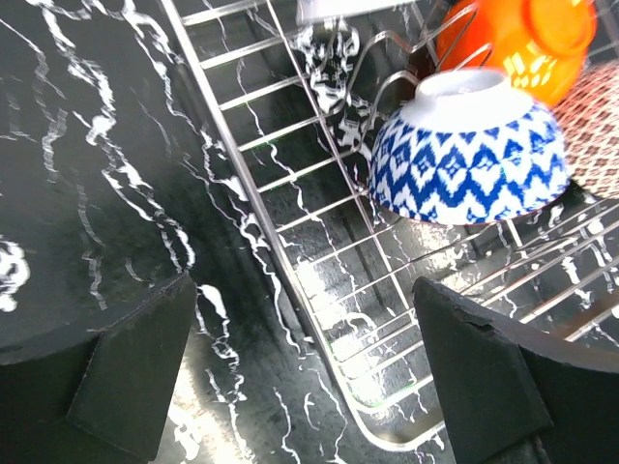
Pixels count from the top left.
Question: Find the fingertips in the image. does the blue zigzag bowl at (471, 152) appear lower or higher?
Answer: Higher

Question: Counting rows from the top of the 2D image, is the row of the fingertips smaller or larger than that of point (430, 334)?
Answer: Smaller

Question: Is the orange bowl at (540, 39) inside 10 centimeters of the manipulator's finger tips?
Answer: No

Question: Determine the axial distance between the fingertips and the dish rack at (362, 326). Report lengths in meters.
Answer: 0.05 meters

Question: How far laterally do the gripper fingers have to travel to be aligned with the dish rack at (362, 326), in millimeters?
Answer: 40 millimeters to the right

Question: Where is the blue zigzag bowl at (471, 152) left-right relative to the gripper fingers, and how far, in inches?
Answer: 3 inches to the right

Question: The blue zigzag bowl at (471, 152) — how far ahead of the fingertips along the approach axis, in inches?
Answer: 3 inches

